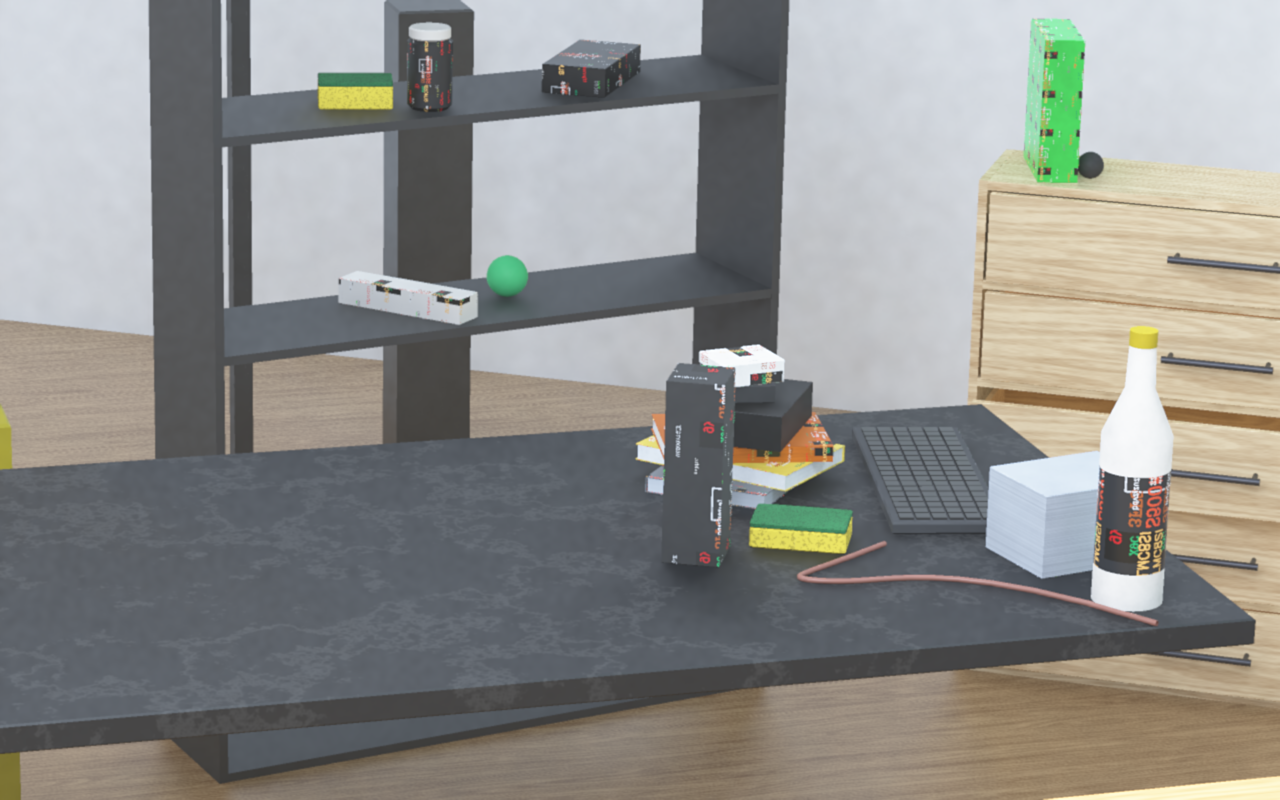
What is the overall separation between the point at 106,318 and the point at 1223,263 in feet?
8.926

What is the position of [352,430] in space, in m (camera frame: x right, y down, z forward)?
(-0.517, 0.055, 6.779)

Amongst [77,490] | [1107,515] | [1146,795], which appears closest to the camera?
[1146,795]

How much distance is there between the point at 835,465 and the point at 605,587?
18.42 inches

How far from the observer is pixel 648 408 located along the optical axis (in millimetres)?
6949

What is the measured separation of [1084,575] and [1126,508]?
0.160 meters

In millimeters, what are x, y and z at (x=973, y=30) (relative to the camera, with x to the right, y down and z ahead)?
(593, -657, 6701)

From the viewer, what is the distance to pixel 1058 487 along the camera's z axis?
411.0cm

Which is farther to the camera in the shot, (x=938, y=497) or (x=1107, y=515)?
(x=938, y=497)

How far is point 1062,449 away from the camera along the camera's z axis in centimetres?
549.2

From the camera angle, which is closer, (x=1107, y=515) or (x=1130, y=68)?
(x=1107, y=515)

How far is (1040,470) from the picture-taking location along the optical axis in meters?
4.166

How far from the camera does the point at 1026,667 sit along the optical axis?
5.668m

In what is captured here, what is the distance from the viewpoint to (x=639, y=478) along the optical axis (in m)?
4.410

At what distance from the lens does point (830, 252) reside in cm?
689.2

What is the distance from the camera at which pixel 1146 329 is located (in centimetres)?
396.7

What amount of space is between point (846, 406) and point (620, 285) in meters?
1.591
